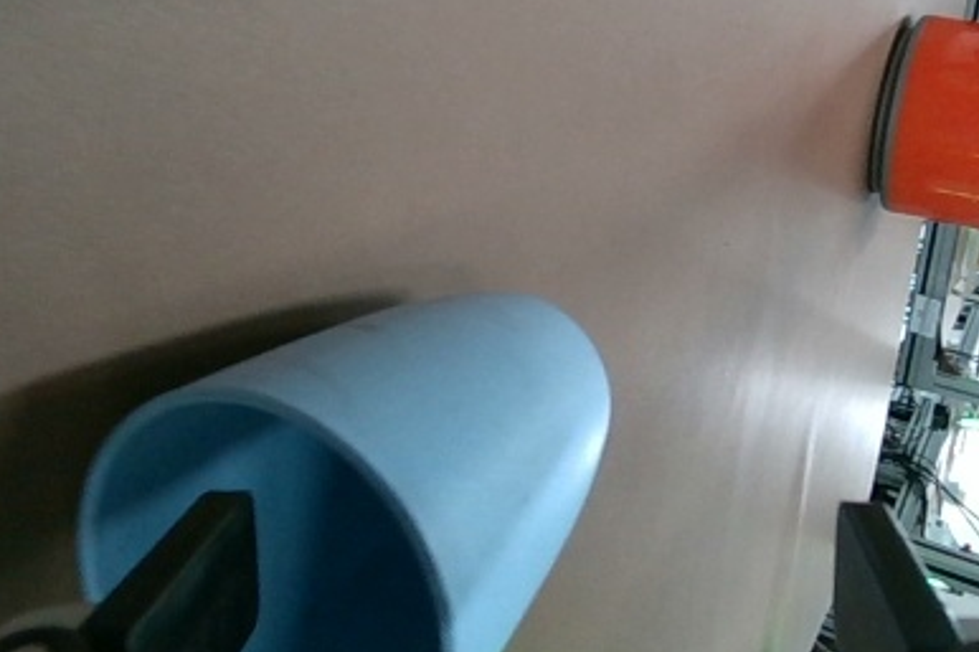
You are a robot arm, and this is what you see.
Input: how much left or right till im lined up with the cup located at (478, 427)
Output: It comes to 0.014 m left.
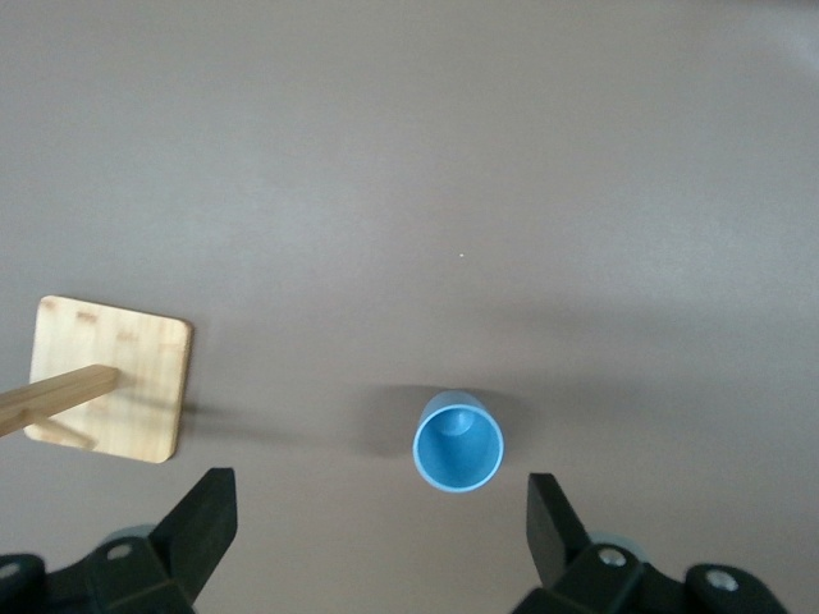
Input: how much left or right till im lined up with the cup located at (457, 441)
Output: It comes to 0.056 m right.
